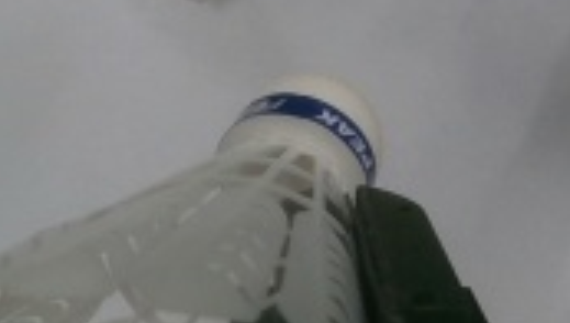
[request] ok so pixel (439, 11) and pixel (100, 31), which one is further away from the camera in this shot
[reply] Pixel (439, 11)
[request] Guess how far pixel (390, 222) is from the lens. Roughly is fine.
[reply] 102 mm
[request] Pixel (44, 87) and pixel (439, 11): distance? Roughly is fine.
[reply] 207 mm
[request] Any idea how far pixel (515, 202) is from pixel (568, 93)? Roughly is fine.
[reply] 83 mm
[request] Which one is less deep in the scene, pixel (568, 93) or pixel (44, 87)?
[reply] Pixel (44, 87)
[request] How far into the scene is pixel (515, 202), counting from the camera? Roughly is fine.
[reply] 337 mm
